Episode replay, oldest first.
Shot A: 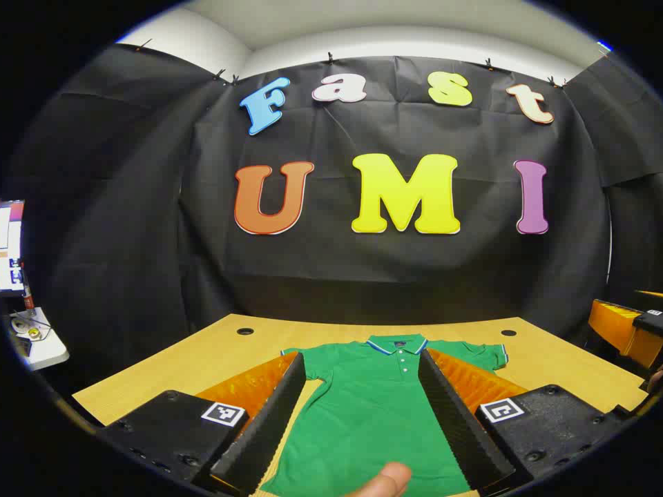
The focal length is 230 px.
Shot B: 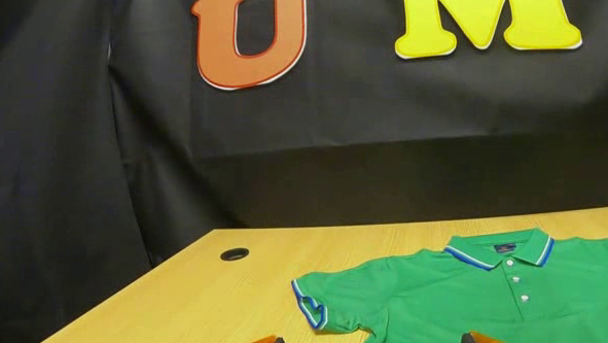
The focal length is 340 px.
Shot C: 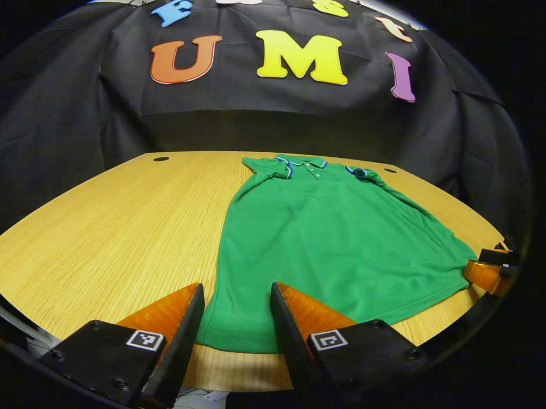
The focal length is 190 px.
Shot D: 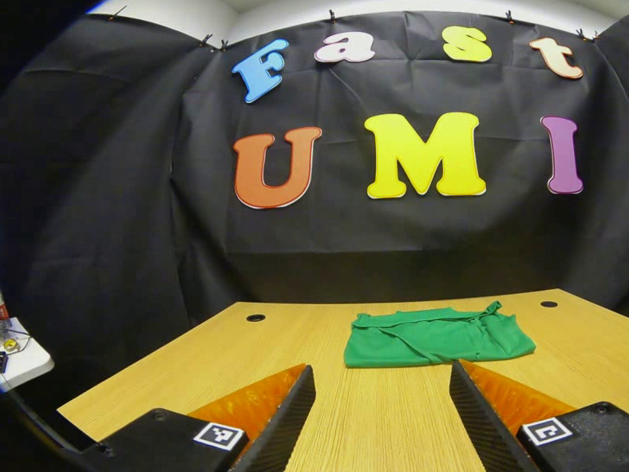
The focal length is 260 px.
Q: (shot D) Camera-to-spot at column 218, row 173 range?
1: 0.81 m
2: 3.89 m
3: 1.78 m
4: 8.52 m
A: 1
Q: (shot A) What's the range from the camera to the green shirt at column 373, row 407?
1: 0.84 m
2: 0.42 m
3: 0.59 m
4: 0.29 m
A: 4
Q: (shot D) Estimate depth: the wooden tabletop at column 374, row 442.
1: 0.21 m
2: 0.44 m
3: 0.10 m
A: 1
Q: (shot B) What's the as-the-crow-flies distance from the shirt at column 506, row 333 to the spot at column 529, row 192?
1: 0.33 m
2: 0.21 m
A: 1
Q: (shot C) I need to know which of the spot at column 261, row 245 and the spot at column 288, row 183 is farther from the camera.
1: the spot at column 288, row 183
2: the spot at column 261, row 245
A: 1
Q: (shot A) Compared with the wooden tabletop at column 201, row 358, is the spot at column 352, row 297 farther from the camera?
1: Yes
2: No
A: 1
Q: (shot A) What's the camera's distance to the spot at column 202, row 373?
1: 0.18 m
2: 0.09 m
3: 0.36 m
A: 3
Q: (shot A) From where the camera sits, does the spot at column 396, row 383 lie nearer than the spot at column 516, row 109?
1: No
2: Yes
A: 2
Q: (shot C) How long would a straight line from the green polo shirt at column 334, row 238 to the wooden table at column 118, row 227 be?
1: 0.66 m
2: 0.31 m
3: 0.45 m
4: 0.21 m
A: 2
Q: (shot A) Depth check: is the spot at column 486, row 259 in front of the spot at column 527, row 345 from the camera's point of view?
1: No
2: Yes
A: 1
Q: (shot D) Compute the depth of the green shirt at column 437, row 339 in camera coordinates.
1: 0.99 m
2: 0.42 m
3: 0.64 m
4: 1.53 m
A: 2
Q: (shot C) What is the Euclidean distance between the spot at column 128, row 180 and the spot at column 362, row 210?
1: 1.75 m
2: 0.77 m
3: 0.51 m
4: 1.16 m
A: 3
